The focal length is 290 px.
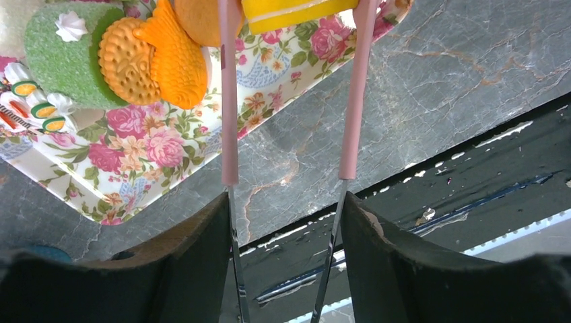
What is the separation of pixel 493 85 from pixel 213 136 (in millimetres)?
216

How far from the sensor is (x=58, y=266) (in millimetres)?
40

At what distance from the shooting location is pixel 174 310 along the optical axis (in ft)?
0.233

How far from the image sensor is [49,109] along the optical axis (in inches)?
6.72

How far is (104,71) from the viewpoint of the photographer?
15.6 centimetres

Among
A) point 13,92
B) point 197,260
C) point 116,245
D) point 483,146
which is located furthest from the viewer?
point 116,245

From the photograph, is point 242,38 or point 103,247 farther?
point 103,247

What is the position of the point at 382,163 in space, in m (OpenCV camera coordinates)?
(0.078, 0.001, 0.247)

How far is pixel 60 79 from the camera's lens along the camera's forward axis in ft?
0.500

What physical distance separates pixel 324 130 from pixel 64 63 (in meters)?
0.167

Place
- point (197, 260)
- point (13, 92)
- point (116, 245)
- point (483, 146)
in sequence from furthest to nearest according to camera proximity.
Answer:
1. point (116, 245)
2. point (483, 146)
3. point (13, 92)
4. point (197, 260)

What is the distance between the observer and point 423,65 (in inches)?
8.23

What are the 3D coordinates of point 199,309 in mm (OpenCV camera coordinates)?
(-28, 46, 90)

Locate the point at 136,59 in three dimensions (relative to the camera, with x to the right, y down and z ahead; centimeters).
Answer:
(-8.7, -5.8, 16.4)

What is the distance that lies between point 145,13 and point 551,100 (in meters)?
0.305

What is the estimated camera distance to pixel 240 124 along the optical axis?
21.5 cm

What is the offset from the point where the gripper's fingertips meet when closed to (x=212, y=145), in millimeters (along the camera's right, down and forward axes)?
(-57, -31, 72)

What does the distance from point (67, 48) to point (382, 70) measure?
190 mm

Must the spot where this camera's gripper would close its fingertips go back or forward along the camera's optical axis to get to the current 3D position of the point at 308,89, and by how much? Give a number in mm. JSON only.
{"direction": "forward", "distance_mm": 48}

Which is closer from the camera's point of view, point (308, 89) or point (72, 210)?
point (308, 89)

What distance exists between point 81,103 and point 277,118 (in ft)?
0.410

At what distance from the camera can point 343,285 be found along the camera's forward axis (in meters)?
0.311

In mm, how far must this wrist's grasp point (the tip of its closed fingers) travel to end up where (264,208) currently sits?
118

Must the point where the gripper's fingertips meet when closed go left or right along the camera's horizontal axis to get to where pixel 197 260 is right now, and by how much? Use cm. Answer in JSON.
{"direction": "left", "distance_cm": 2.6}

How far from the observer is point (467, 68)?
21.1 centimetres

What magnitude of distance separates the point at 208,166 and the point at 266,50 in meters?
0.104
